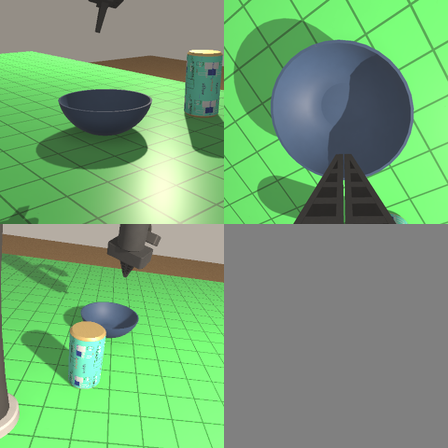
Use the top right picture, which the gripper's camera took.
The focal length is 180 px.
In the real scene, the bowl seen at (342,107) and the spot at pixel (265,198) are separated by 215 mm, point to point.
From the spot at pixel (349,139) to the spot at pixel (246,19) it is 212 mm.
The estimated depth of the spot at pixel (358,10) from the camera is 217 mm.
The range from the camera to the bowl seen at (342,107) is 247 mm.
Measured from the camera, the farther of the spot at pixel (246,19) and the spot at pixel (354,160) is the spot at pixel (246,19).
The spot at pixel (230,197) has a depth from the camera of 332 mm.
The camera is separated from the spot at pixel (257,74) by 262 mm.
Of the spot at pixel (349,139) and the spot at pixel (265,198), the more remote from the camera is the spot at pixel (265,198).
